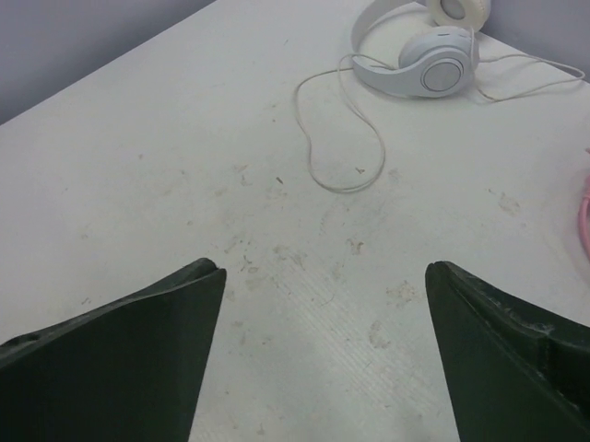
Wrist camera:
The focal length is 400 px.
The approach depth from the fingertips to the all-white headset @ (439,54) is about 0.338 m.
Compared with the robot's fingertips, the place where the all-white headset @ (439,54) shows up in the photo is higher.
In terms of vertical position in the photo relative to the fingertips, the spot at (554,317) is further down.
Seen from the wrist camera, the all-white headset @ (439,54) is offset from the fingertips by 0.122 m right.
